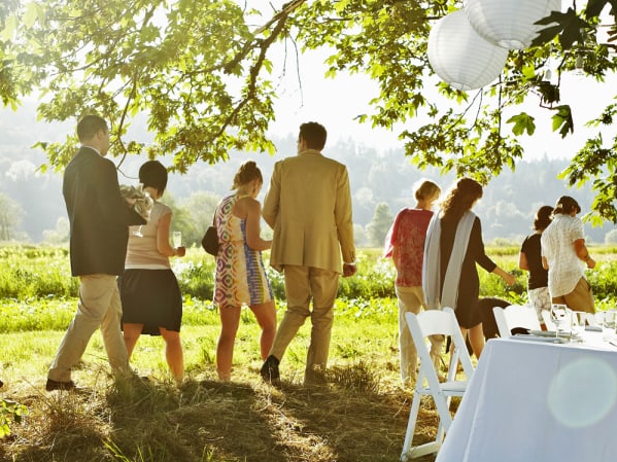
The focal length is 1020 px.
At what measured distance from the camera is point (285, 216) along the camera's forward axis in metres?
7.63

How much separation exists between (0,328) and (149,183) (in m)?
7.49

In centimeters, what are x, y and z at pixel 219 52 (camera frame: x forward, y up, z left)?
(935, 164, 80)

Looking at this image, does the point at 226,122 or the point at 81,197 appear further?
the point at 226,122

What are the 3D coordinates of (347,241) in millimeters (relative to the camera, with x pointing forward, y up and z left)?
(7613, -74, -299)

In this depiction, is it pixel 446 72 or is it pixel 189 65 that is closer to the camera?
pixel 446 72

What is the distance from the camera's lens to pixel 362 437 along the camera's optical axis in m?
6.33

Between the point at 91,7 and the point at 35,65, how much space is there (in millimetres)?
616

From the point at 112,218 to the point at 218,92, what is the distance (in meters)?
3.52

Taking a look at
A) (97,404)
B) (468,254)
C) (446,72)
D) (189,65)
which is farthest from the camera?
(189,65)

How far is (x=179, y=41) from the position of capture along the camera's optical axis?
8279mm

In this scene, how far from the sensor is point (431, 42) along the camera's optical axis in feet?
17.2

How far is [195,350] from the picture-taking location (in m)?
11.1

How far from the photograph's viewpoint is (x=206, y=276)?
23.2 meters

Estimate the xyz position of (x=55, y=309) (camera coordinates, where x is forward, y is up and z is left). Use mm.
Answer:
(15626, -1160, 3773)

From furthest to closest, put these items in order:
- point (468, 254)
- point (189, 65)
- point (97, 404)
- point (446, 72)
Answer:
point (189, 65) → point (468, 254) → point (97, 404) → point (446, 72)

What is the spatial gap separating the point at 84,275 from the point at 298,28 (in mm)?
4668

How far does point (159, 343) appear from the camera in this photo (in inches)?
497

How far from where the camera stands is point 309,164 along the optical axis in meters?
7.51

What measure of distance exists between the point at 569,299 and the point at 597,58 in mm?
2266

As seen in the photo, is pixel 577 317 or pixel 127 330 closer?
pixel 577 317

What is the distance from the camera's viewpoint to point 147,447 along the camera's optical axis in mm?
5495

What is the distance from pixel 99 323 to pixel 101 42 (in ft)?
8.34
